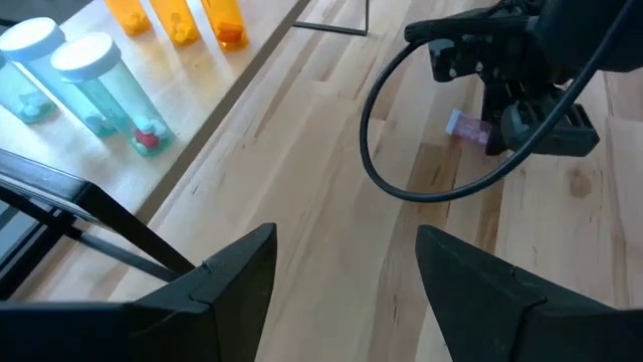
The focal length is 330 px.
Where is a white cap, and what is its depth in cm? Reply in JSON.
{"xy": [85, 56], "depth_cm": 13.8}
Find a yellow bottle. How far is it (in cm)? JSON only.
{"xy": [233, 44], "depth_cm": 23.1}
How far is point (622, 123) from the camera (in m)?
0.34
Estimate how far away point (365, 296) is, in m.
0.27
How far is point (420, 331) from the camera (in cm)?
25.6
